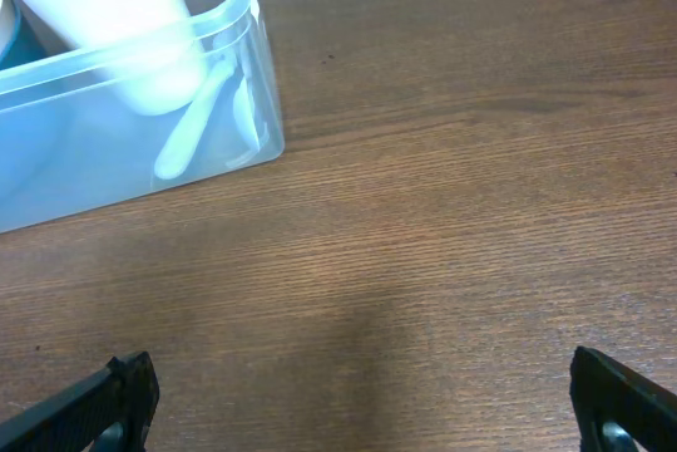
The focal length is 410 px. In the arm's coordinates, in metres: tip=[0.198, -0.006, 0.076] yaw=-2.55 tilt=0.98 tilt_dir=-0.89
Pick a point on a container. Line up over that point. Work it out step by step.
Container: at (64, 151)
Going straight down, the gripper lands at: (380, 416)
Offset right in the picture: about -0.149 m
Offset up in the picture: about 0.112 m
Picture right, in the arm's axes = (cos(yaw), sin(yaw)) = (cos(-2.55), sin(-2.55)) = (-0.830, -0.558)
Picture up, in the arm's axes = (-sin(yaw), cos(yaw)) = (0.558, -0.830)
Move = offset right * picture right + offset up * picture up = -0.149 * (-0.830, -0.558) + 0.112 * (0.558, -0.830) = (0.186, -0.010) m
Target = tip + move = (0.198, -0.006) + (0.186, -0.010) = (0.384, -0.016) m
Distance to move = sqrt(0.186^2 + (-0.010)^2) = 0.186 m
Already lined up (within 0.02 m)? 0.186 >= 0.02, so no
